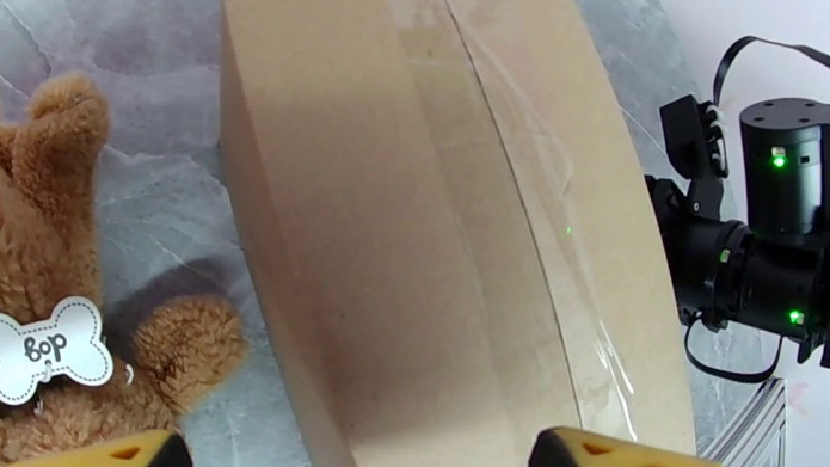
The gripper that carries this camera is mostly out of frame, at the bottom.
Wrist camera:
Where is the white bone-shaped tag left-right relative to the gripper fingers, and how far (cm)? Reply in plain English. Around 11.9 cm left.
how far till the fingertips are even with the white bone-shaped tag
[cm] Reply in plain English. The white bone-shaped tag is 5.2 cm ahead.
